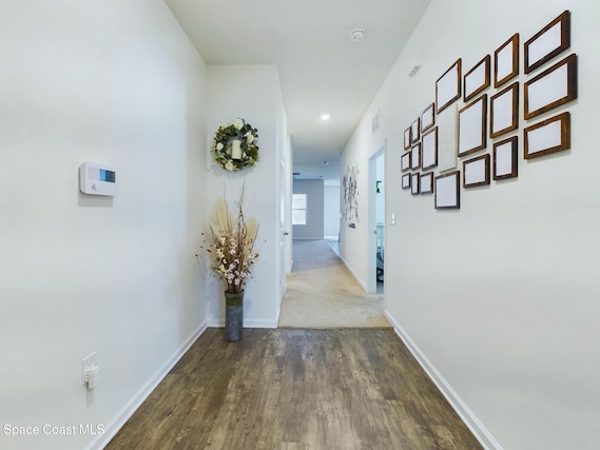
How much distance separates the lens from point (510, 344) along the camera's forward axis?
1.35 meters

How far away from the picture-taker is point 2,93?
1.01m

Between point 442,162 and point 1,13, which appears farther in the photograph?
point 442,162

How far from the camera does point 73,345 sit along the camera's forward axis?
1.33 m

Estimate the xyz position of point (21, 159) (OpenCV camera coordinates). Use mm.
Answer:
(-1017, -239, 1090)

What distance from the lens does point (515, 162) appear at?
1.31 m

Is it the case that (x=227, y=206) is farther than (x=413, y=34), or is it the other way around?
(x=227, y=206)

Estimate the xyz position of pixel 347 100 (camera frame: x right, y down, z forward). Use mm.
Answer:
(648, -1703, 4105)

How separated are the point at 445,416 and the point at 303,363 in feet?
3.41

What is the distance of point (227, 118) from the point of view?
3.07 metres

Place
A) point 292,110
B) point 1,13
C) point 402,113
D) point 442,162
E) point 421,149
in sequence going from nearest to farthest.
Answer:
point 1,13 → point 442,162 → point 421,149 → point 402,113 → point 292,110

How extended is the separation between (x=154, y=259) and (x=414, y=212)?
2.07 m

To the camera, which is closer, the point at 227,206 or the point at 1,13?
the point at 1,13

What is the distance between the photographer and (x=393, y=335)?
114 inches

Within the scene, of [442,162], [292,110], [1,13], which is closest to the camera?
[1,13]

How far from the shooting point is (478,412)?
1588 millimetres

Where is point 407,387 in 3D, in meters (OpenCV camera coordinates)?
(0.73, 1.10, 2.04)

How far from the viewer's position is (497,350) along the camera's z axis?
4.74 ft

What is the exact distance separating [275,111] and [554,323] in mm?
2773

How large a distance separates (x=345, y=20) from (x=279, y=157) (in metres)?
1.48

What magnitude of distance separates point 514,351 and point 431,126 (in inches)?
60.2

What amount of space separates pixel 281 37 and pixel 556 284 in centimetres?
262

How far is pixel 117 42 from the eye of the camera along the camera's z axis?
5.31 feet
